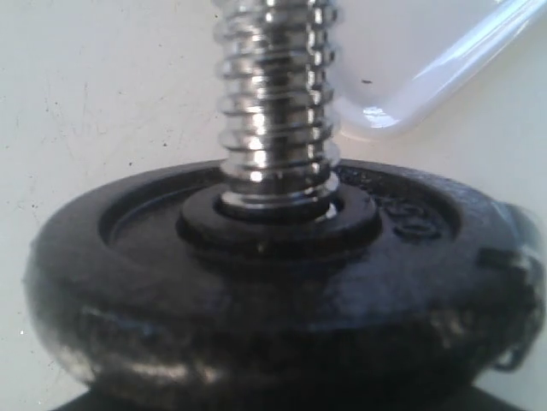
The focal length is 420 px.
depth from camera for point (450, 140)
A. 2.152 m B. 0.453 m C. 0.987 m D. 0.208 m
D. 0.208 m
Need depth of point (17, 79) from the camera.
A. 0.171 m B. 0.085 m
A. 0.171 m
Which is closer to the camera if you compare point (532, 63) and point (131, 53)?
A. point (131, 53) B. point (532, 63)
A. point (131, 53)
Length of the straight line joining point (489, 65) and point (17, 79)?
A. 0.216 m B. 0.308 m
A. 0.216 m
